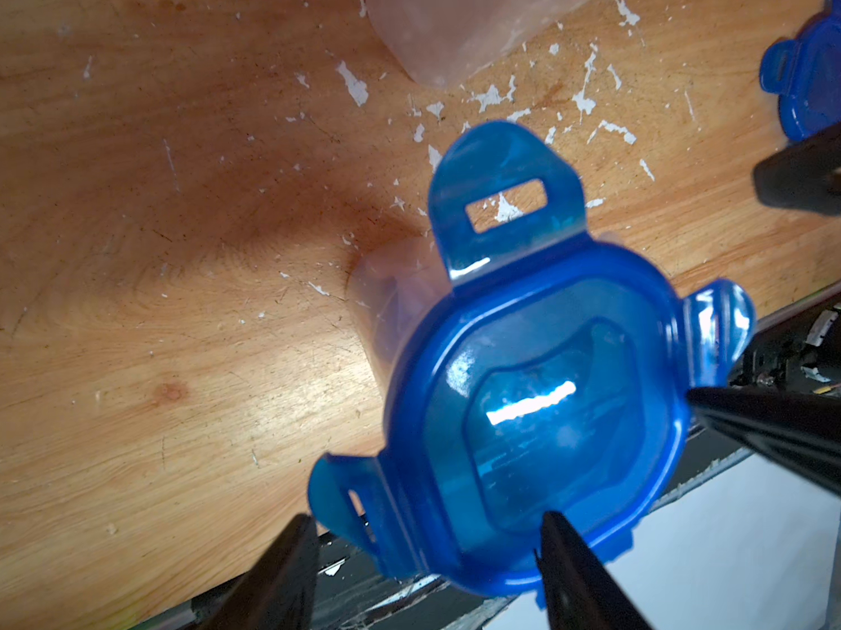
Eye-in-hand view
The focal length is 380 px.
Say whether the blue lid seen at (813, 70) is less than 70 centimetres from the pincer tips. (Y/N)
Y

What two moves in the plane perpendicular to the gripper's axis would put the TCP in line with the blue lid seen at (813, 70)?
right: 29.0 centimetres, then up: 11.5 centimetres

